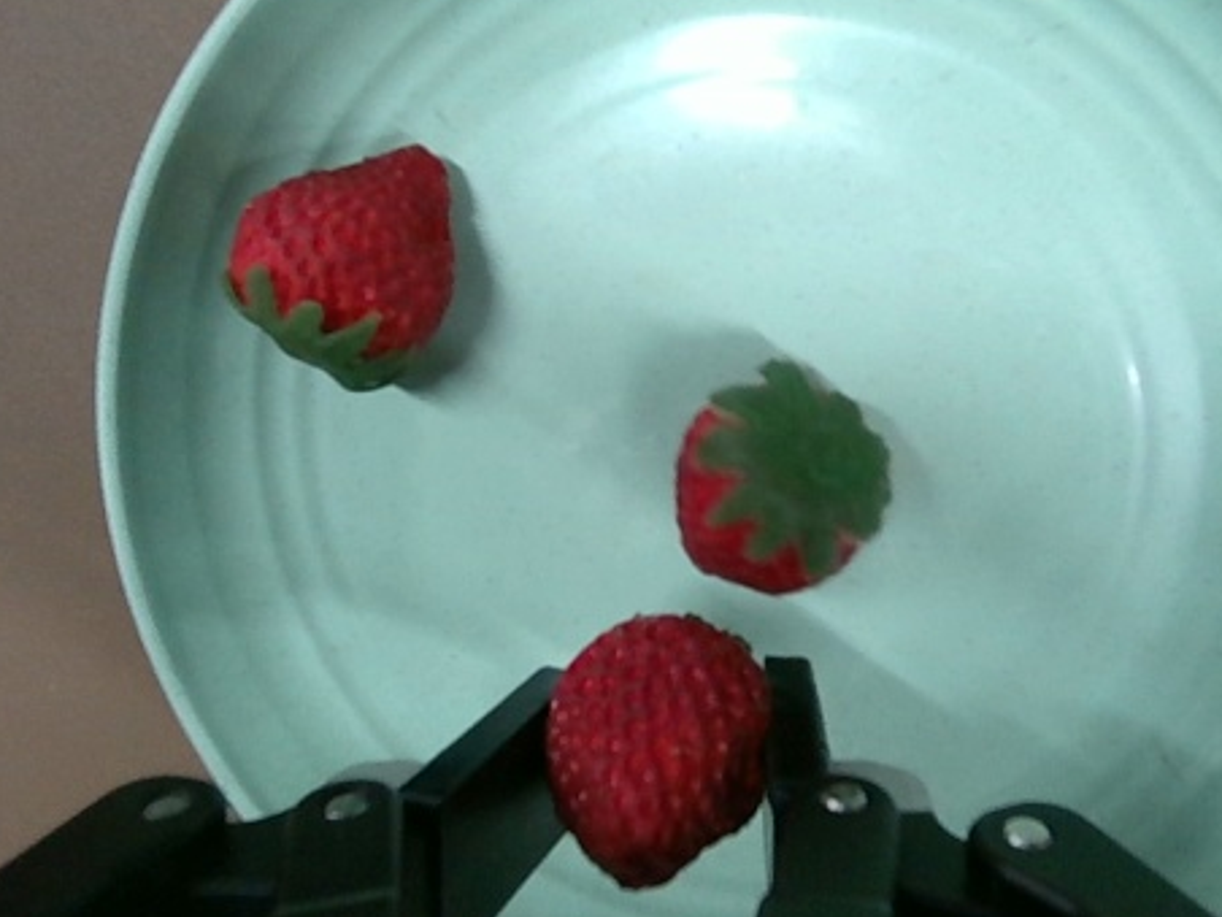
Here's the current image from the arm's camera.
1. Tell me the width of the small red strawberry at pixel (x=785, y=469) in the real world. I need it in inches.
Looks like 1.1 inches.
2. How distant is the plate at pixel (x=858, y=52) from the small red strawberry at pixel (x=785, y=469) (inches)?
approx 2.4 inches
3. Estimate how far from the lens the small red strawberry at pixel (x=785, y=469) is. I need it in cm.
Somewhere near 14.3 centimetres.
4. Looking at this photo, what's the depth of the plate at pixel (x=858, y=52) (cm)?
About 15.2 centimetres.
